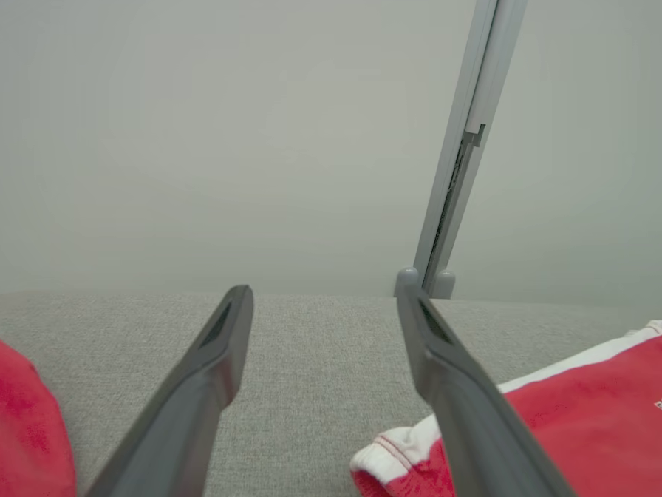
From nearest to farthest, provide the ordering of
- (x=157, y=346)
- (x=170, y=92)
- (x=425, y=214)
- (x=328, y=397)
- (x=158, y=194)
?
(x=328, y=397) → (x=157, y=346) → (x=170, y=92) → (x=158, y=194) → (x=425, y=214)

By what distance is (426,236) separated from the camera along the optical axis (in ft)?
2.187

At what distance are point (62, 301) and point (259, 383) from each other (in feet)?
0.696

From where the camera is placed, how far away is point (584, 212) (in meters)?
0.657

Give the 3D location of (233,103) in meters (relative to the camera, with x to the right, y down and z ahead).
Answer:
(-0.142, -0.211, 0.540)

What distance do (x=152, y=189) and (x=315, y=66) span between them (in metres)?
0.317

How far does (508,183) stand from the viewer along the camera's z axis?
24.54 inches

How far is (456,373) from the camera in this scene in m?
0.072

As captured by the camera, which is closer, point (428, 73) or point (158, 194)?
point (428, 73)

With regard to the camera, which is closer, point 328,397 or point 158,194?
point 328,397

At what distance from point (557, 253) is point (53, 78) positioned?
883mm

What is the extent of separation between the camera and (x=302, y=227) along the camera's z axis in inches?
25.01

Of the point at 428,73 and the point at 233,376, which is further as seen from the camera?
the point at 428,73

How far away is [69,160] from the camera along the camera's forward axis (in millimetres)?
556

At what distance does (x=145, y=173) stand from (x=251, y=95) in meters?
0.207

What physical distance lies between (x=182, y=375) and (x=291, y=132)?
0.533 metres

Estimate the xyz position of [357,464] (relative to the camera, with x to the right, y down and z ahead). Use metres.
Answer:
(0.011, 0.094, 0.151)

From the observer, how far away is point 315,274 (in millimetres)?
680

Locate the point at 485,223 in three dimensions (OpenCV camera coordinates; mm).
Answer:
(279, -44, 654)

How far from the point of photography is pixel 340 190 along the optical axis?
61.1 cm

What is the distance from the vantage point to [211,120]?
54.9cm

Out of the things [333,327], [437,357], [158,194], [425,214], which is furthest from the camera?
[425,214]

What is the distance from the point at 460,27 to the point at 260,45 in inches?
11.10
